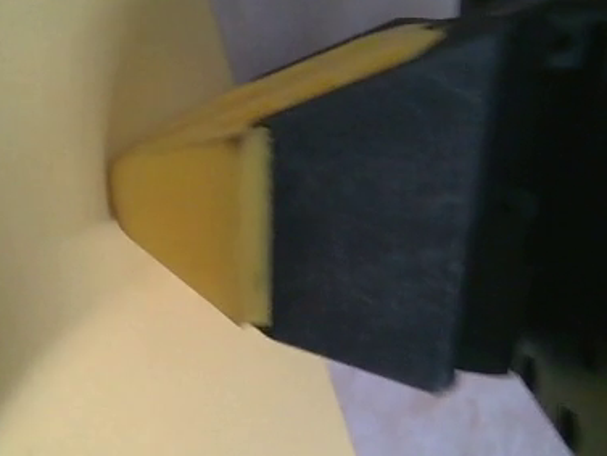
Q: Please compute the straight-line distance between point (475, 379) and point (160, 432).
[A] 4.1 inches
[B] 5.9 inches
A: [B] 5.9 inches
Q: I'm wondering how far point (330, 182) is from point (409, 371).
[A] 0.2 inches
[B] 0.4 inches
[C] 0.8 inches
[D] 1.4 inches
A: [D] 1.4 inches
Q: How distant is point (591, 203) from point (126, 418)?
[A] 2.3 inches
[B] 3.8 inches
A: [B] 3.8 inches
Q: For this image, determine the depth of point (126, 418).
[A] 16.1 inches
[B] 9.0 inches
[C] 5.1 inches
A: [C] 5.1 inches
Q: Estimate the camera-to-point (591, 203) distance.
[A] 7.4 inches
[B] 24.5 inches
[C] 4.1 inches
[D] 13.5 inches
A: [C] 4.1 inches
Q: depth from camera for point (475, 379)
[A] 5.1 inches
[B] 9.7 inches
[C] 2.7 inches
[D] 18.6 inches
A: [B] 9.7 inches
